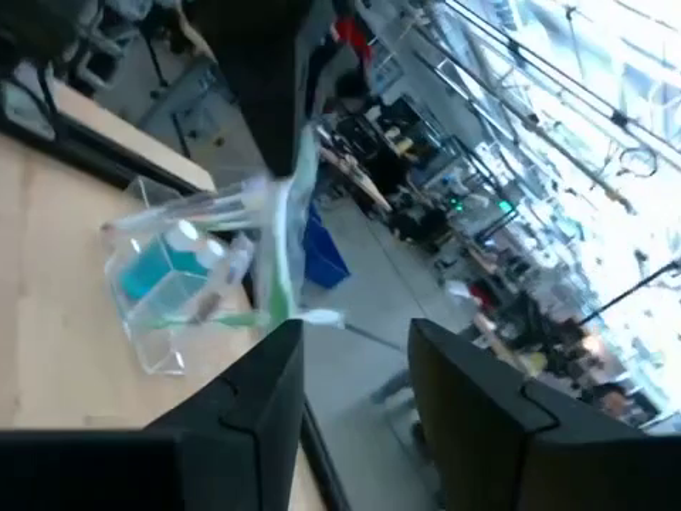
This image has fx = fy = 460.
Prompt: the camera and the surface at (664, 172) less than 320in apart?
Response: Yes.

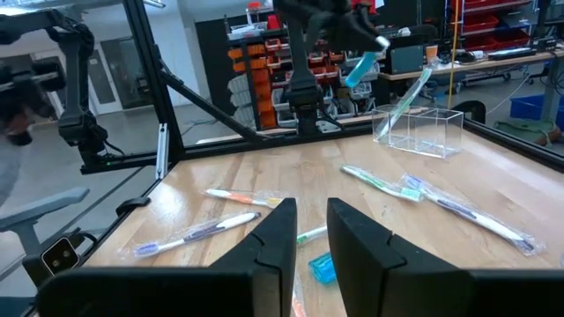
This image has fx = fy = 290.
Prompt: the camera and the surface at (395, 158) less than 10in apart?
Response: No.

